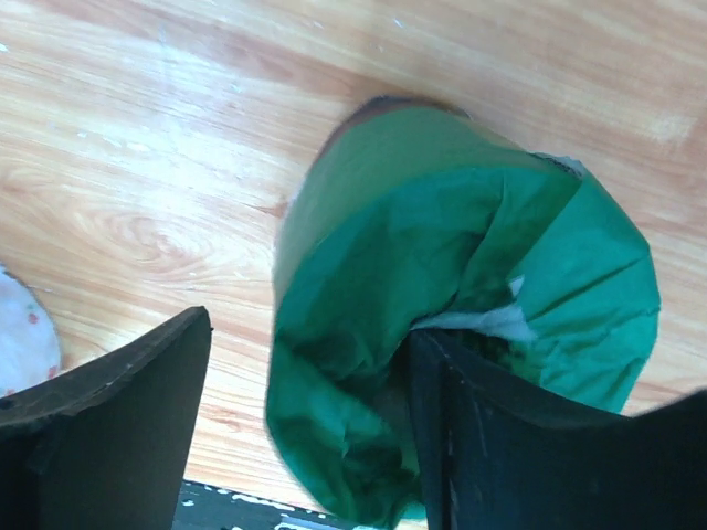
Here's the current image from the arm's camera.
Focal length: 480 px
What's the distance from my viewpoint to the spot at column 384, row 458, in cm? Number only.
11.5
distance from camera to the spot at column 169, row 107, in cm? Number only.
20.8
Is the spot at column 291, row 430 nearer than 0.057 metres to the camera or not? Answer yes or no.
No
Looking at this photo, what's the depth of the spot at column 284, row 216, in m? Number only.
0.232
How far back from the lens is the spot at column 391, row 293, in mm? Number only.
108
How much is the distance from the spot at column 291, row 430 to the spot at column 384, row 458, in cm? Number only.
2.4
